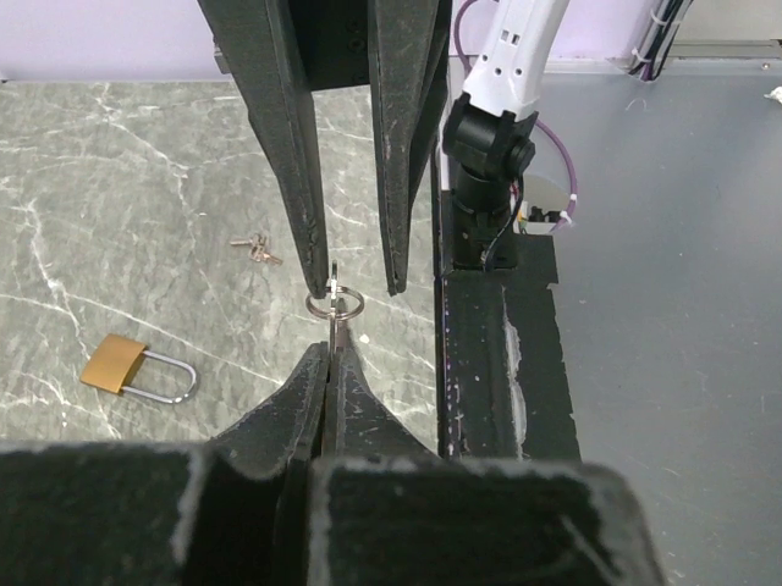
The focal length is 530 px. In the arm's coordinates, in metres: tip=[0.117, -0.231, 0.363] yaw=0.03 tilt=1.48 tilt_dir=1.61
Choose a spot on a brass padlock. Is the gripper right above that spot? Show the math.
Brass padlock: at (115, 363)
Where the gripper would land: (375, 551)
Error right in the picture ≈ -0.258 m
Error up in the picture ≈ 0.169 m
Picture right, in the arm's axes = (cos(yaw), sin(yaw)) = (cos(0.03), sin(0.03)) = (1.000, 0.030)
Picture up, in the arm's axes = (-sin(yaw), cos(yaw)) = (-0.030, 1.000)
Move = error right * picture right + error up * picture up = -0.258 * (1.000, 0.030) + 0.169 * (-0.030, 1.000) = (-0.263, 0.161) m
Goal = tip + move = (0.117, -0.231) + (-0.263, 0.161) = (-0.146, -0.070) m
Distance to move = sqrt((-0.263)^2 + 0.161^2) = 0.308 m
Lined up (within 0.02 m)? 0.308 >= 0.02, so no
